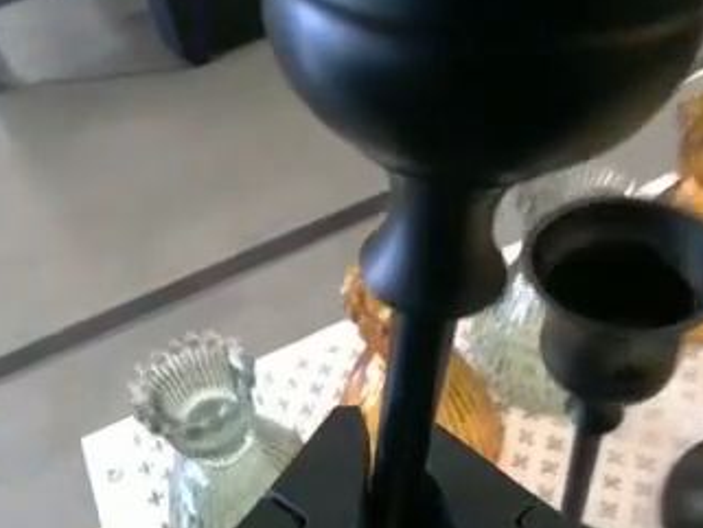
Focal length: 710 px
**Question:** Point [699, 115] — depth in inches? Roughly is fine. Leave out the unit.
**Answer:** 10

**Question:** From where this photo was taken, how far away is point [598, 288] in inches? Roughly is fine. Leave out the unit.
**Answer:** 6

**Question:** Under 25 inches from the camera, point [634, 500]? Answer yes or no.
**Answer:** Yes

